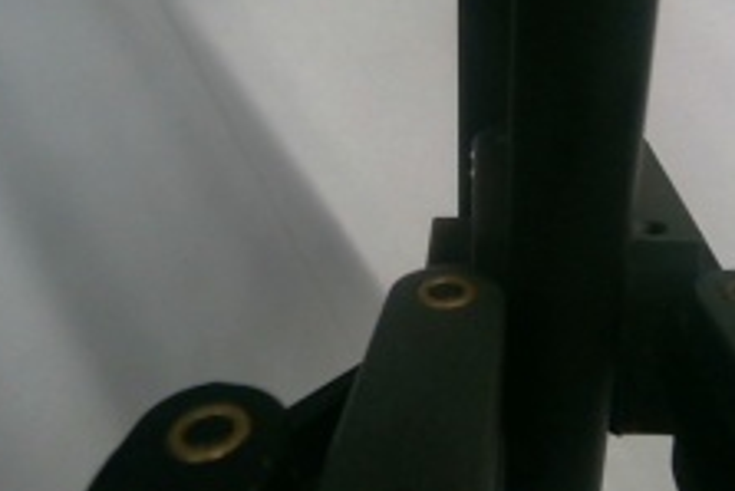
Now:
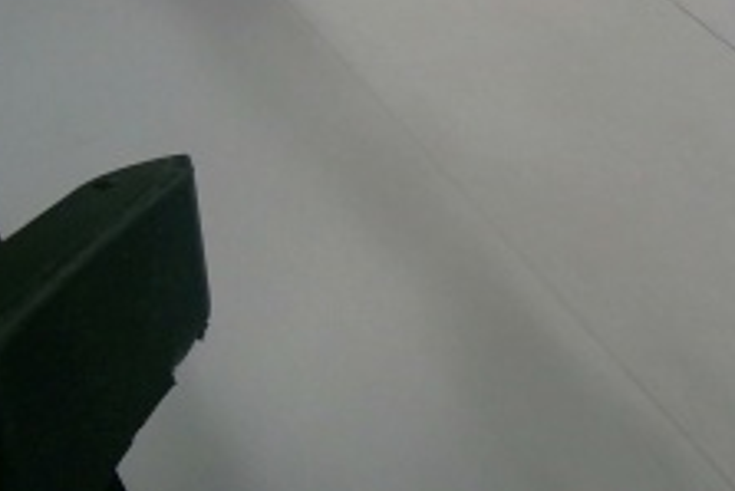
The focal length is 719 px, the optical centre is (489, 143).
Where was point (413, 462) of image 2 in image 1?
out of view
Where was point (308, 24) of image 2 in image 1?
[253, 170]
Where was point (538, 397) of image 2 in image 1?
out of view
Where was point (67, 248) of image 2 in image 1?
on the gripper
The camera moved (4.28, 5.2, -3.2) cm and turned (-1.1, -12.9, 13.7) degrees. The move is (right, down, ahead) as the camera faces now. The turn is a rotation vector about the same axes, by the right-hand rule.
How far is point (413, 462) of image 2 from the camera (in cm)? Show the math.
Match in image 1: out of view, so can't triangulate
Depth by eye: about 16.9 cm
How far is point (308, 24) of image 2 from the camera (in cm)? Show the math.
Match in image 1: (253, 170)
Lens distortion: small
Without the rotation = (253, 170) rotated by (1.1, 12.9, -13.7) degrees = (432, 189)
Shift in y = 189 - 24 = 165 px
Pixels from centre = 189 - 143 = 46 px
Depth = (focal length * move down - pixels from centre * move ahead) / shift = (719 * 5.2 - 46 * (-3.2)) / 165 = (3738.8 - (-147.2)) / 165 = 3886 / 165 = 23.6 cm
